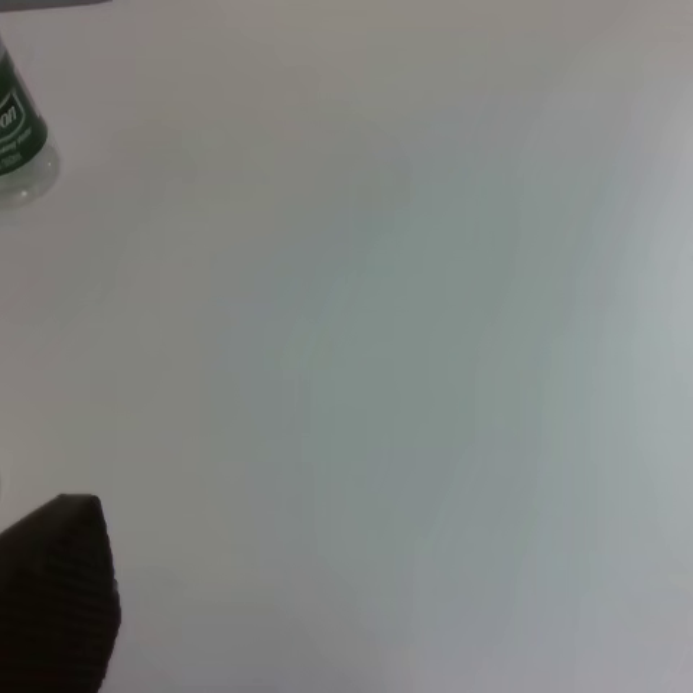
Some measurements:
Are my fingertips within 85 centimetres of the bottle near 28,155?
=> yes
